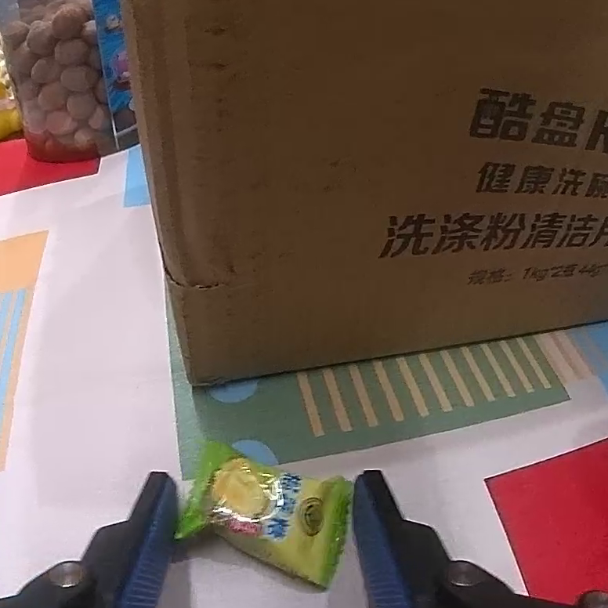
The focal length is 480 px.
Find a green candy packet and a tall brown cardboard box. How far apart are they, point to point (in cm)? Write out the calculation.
Green candy packet: at (289, 520), depth ~ 10.9 cm
Tall brown cardboard box: at (441, 95), depth ~ 8.3 cm
Difference in the image plane ~ 9.6 cm
Depth difference = 10.9 - 8.3 = 2.6 cm
Straight-line distance = sqrt(difference in the image plane**2 + depth difference**2) = sqrt(9.6**2 + 2.6**2) = 9.9 cm
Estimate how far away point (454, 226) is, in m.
0.111
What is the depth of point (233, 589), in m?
0.111
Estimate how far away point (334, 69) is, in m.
0.076
